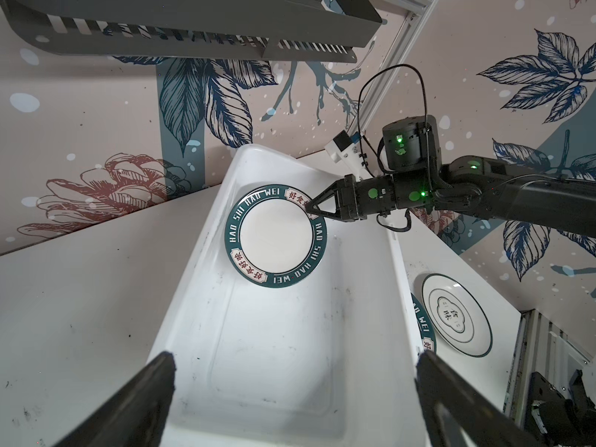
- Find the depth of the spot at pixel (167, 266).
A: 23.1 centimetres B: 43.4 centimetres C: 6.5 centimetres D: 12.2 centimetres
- B
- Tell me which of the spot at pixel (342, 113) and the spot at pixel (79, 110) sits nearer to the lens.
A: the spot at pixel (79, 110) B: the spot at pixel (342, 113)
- A
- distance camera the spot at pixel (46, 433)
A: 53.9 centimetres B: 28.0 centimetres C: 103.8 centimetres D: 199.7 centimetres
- B
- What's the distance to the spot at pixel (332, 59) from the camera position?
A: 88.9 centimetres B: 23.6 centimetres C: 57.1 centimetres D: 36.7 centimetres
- D
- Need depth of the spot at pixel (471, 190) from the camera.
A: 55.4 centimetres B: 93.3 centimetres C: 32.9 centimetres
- C
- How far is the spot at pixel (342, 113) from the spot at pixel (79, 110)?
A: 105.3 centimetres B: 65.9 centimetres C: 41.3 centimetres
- B
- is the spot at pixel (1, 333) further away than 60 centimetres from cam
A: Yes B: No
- B
